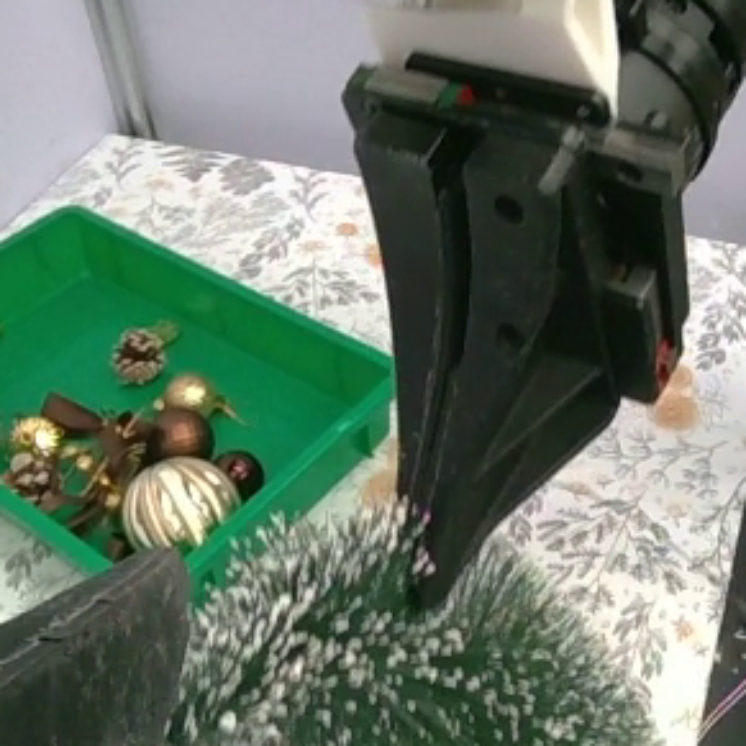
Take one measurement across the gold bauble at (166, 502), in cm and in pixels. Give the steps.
True size ≈ 6.9 cm
Opposite edges: (124, 502), (239, 502)
Apparent size = 239 - 124 = 115 px
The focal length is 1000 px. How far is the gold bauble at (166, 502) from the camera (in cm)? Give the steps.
Distance = focal length · true size / apparent size = 1000 · 6.9 / 115 = 60.0 cm
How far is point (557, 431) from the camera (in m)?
0.275
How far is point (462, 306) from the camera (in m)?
0.238
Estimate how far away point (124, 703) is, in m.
0.123
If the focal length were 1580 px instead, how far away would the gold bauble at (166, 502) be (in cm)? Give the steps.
Distance = focal length · true size / apparent size = 1580 · 6.9 / 115 = 94.8 cm
